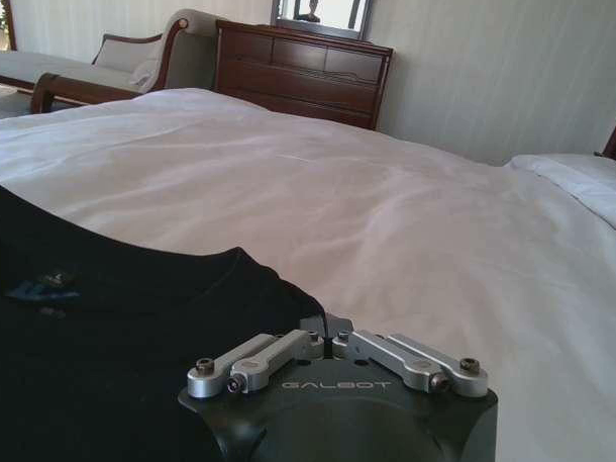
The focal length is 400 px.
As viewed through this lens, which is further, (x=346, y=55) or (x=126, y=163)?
(x=346, y=55)

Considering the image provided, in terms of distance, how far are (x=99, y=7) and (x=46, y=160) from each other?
3347mm

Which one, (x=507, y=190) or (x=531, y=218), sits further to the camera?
(x=507, y=190)

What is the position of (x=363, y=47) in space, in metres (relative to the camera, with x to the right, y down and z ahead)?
(0.326, -1.092, 2.353)

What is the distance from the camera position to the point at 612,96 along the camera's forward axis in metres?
2.541

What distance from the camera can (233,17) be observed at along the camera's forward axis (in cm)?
288.8

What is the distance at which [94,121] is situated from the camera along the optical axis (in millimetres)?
694

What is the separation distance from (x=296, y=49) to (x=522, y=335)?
244.8 centimetres

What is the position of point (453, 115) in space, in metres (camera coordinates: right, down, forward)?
(1.029, -0.813, 2.803)

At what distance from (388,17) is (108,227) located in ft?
9.208

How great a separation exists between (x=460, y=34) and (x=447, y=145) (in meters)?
0.720

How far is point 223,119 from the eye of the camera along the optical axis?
83.9 centimetres

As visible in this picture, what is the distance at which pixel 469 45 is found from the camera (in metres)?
2.625

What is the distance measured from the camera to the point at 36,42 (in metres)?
3.290

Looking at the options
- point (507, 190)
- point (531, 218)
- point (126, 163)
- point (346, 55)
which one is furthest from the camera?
point (346, 55)

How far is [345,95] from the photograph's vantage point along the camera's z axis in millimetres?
2475

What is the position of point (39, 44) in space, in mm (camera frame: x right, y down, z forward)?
(-2261, -1568, 3294)

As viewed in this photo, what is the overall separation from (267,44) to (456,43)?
126.0cm

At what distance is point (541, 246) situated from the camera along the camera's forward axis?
19.70 inches

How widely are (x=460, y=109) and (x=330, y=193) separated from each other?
8.448 feet

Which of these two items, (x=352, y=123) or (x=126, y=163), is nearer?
(x=126, y=163)

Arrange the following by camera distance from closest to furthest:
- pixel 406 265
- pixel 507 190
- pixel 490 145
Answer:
1. pixel 406 265
2. pixel 507 190
3. pixel 490 145

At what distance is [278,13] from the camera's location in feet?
9.079
